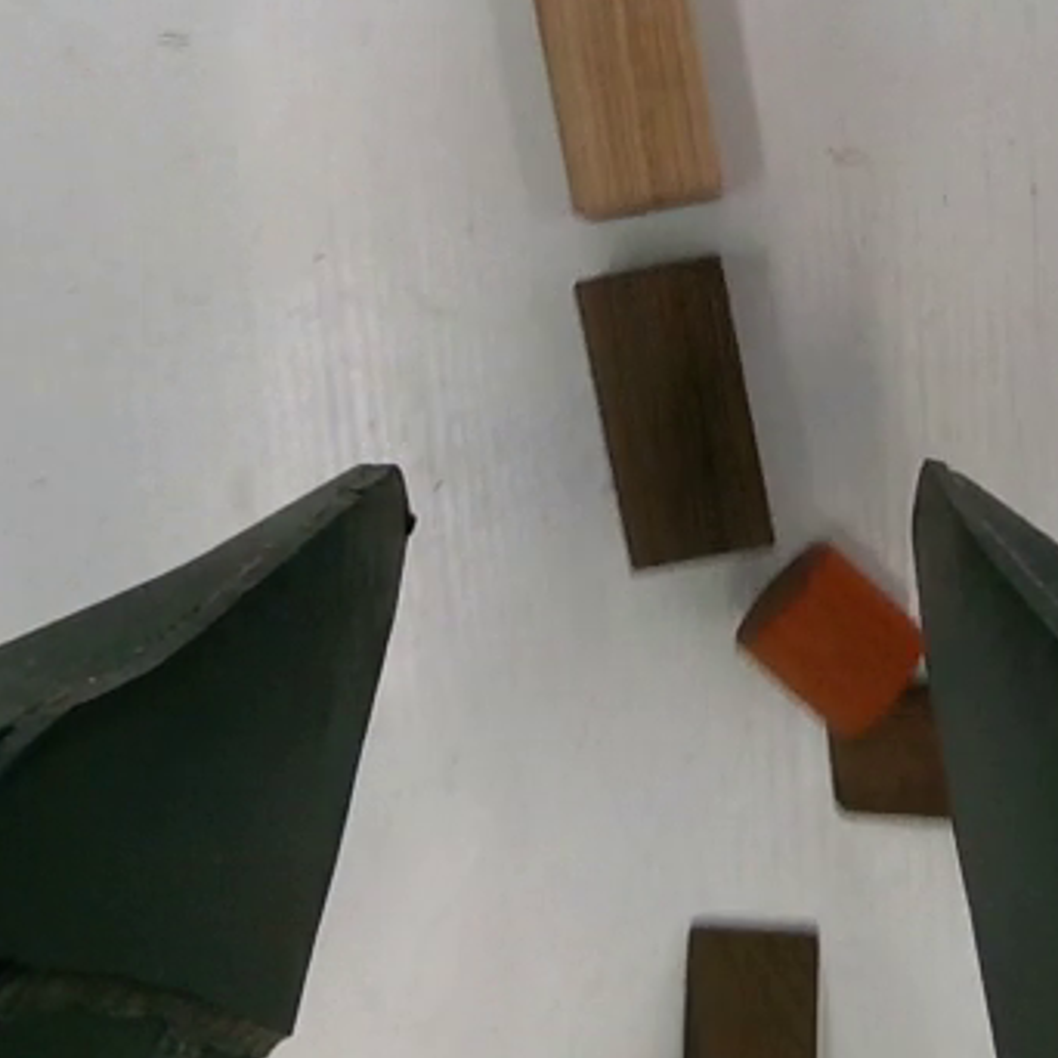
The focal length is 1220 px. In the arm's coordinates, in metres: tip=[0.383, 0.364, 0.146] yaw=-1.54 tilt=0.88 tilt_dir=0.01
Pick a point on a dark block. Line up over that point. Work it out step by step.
Dark block: pixel (663, 351)
Spot straight below the gripper: (671, 442)
Offset right in the image ~ -0.001 m
Offset up in the image ~ 0.018 m
Image right, in the arm's axes = (cos(yaw), sin(yaw)) = (cos(-1.54), sin(-1.54)) = (0.031, -1.000)
Image up, in the arm's axes = (-sin(yaw), cos(yaw)) = (1.000, 0.031)
Move = offset right * image right + offset up * image up = -0.001 * (0.031, -1.000) + 0.018 * (1.000, 0.031) = (0.018, 0.002) m
New position = tip + move = (0.383, 0.364) + (0.018, 0.002) = (0.401, 0.366) m
Length of the move = sqrt(0.018**2 + 0.002**2) = 0.018 m
Already lined up (within 0.02 m)? 0.018 < 0.02, so yes
